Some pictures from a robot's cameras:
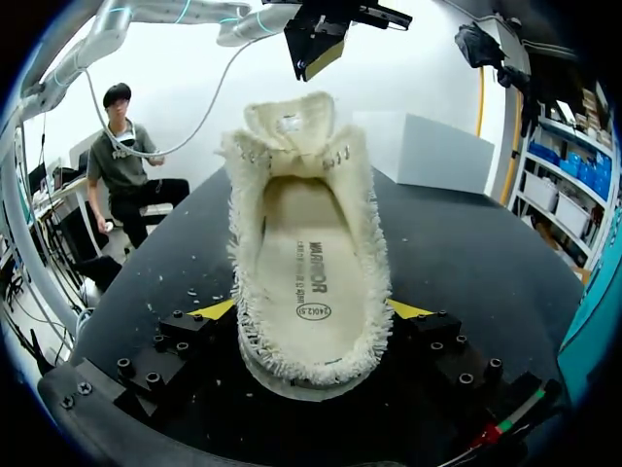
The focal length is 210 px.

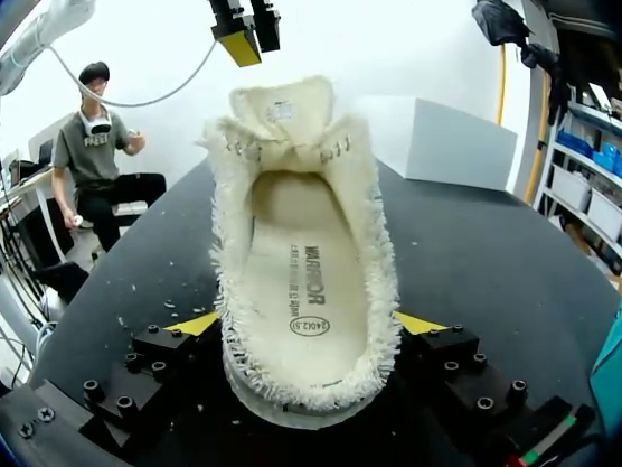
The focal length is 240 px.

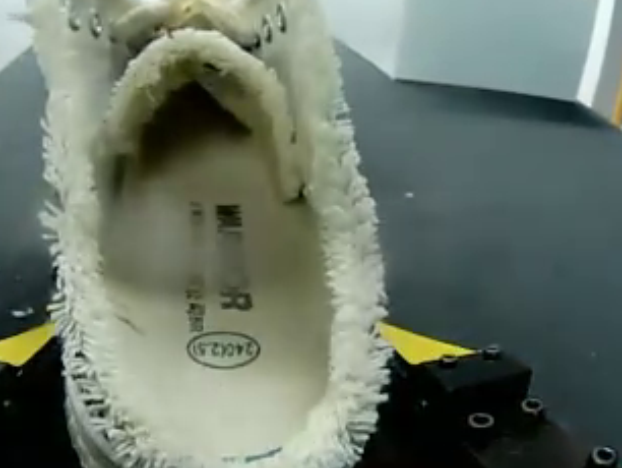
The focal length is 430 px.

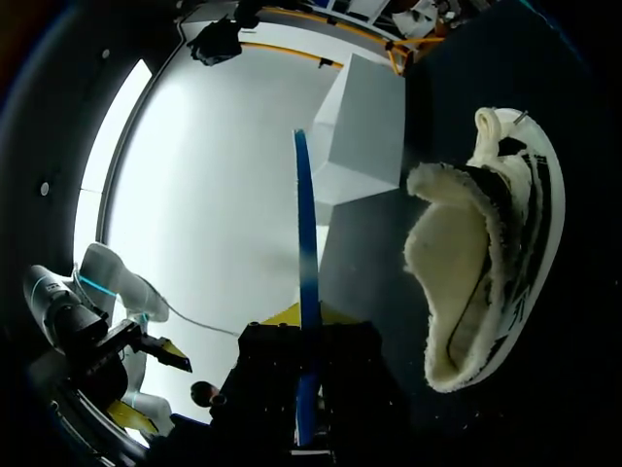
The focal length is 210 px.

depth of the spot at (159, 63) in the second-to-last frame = 10.5 cm.
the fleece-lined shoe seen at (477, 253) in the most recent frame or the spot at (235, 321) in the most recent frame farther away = The spot at (235, 321) in the most recent frame.
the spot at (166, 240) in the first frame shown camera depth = 18.0 cm.
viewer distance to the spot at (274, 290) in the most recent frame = 148.2 cm.
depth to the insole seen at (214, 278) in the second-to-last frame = 12.1 cm.
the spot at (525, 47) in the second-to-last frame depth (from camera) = 40.0 cm.
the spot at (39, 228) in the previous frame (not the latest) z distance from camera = 14.9 cm.
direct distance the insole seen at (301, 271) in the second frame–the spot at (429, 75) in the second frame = 176.9 cm.
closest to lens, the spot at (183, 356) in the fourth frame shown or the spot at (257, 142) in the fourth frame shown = The spot at (183, 356) in the fourth frame shown.
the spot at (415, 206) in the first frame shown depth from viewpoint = 28.0 cm.
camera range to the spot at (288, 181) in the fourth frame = 148.5 cm.
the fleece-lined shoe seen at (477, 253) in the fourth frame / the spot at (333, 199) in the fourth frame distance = 47.1 cm.
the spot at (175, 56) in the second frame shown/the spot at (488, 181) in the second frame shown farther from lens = The spot at (175, 56) in the second frame shown.
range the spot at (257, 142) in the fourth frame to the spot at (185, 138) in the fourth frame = 62.5 cm.
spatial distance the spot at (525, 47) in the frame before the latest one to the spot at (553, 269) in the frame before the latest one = 32.7 cm.
